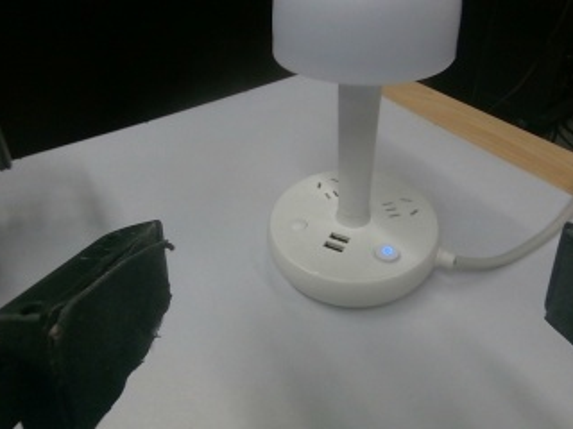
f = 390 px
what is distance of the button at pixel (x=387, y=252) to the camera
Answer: It's roughly 23.7 cm from the lens.
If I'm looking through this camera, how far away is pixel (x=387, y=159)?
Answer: It's 36.4 cm away.
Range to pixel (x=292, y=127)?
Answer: It's about 42.2 cm away.
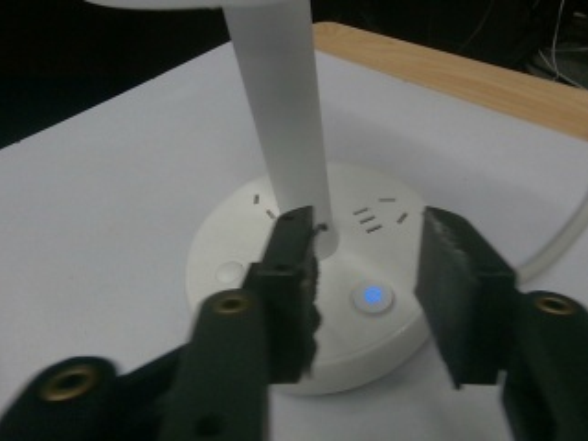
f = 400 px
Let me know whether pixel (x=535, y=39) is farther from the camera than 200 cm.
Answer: No.
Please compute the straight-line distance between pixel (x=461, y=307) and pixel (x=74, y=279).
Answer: Estimated: 21.7 cm.
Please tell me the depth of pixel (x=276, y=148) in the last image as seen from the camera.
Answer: 13.3 cm or so.
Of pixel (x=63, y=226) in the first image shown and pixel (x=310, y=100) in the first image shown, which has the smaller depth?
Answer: It looks like pixel (x=63, y=226) in the first image shown is nearer.
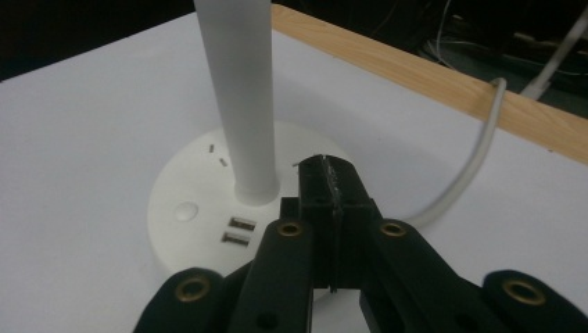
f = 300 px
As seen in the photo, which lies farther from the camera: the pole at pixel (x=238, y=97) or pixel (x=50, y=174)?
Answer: Probably pixel (x=50, y=174).
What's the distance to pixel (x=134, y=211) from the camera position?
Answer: 18.8 cm, roughly.
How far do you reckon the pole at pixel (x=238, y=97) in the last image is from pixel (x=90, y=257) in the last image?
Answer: Close to 13.4 cm.
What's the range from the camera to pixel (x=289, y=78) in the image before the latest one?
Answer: The depth is 11.4 cm.
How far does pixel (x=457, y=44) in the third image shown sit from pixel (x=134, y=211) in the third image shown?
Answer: Somewhere around 195.6 cm.
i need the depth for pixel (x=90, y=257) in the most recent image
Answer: It's roughly 16.8 cm from the lens.
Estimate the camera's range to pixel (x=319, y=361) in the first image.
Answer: Pixel (x=319, y=361) in the first image sits about 22.2 cm away.
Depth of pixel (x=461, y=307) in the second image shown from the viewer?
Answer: Looks like 7.5 cm.
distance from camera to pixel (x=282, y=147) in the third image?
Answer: It's 18.3 cm away.
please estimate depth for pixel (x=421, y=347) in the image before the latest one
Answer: Its depth is about 16.7 cm.
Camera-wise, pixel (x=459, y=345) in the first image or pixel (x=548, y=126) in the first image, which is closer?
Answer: Pixel (x=459, y=345) in the first image is the nearer one.
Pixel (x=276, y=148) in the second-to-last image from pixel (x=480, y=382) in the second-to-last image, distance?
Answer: It's about 9.0 cm.
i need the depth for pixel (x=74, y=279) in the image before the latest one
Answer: I'd say 22.8 cm.
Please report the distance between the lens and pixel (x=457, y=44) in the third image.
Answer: Approximately 169.1 cm.
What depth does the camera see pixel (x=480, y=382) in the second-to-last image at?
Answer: Estimated at 7.5 cm.
